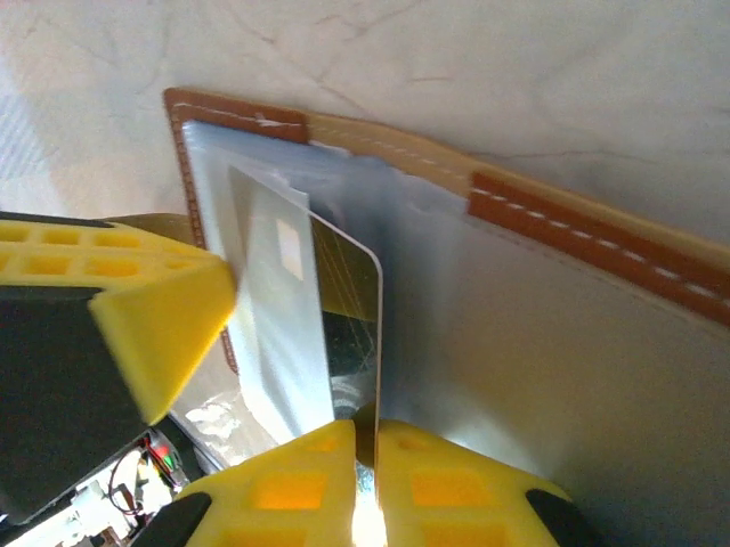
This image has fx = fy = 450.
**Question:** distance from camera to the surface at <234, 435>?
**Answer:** 0.227 metres

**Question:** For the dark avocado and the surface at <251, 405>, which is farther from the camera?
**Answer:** I don't see a dark avocado.

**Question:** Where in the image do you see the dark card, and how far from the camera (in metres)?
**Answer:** <348, 336>, 0.093 metres

